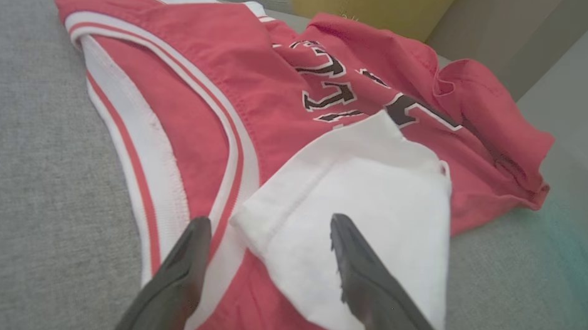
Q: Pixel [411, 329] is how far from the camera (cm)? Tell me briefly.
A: Depth: 6.3 cm.
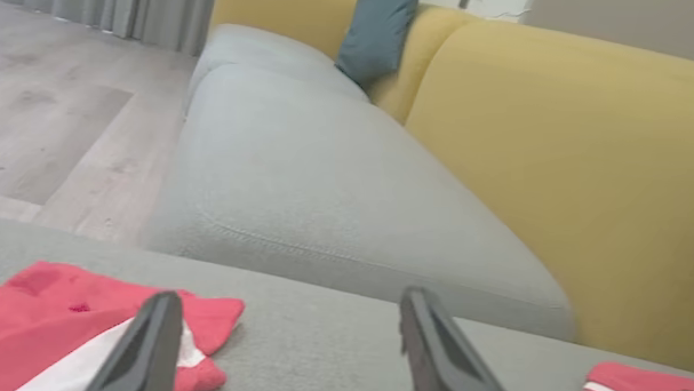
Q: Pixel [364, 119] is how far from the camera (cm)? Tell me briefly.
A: Depth: 133.2 cm.
